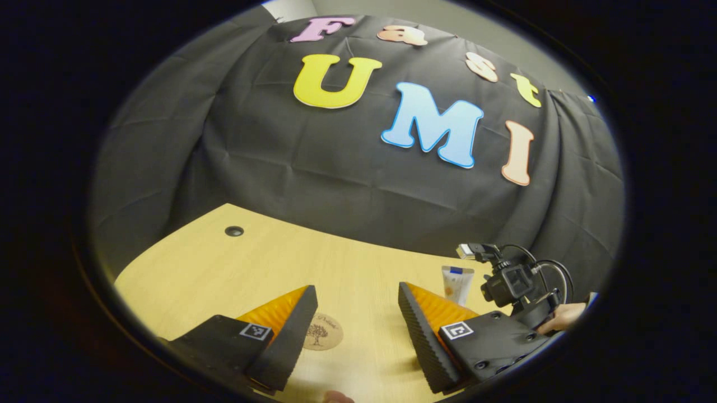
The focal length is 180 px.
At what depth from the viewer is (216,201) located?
0.734 metres

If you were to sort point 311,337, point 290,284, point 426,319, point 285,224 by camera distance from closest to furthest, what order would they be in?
point 426,319 < point 311,337 < point 290,284 < point 285,224

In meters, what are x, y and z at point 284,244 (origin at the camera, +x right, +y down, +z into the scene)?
(-0.222, 0.132, 0.491)

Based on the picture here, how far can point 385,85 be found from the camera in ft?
1.979

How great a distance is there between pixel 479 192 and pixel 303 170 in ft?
2.658

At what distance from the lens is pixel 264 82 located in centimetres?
57.1

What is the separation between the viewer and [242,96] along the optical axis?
1.913ft

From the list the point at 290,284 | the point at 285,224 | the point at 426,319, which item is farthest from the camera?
the point at 285,224

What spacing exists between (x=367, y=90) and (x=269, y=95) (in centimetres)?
45.1

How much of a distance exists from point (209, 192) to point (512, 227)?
166.9 cm

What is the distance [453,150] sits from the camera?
671mm

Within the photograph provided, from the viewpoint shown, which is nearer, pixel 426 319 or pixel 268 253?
pixel 426 319

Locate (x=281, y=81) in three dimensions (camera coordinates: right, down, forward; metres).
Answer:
(-0.362, -0.654, 0.580)

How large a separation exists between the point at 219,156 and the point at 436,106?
41.84 inches

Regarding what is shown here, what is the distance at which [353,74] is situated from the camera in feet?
1.936

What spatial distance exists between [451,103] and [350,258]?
0.848 meters

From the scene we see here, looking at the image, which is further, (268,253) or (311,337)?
(268,253)

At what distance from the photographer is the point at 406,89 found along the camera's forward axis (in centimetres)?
60.3

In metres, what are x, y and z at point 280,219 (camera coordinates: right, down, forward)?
(-0.363, 0.071, 0.764)

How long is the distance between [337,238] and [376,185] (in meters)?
0.289

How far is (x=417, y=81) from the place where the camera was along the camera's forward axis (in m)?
0.588

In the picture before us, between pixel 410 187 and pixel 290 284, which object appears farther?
pixel 410 187

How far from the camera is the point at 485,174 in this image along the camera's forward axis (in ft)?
2.262
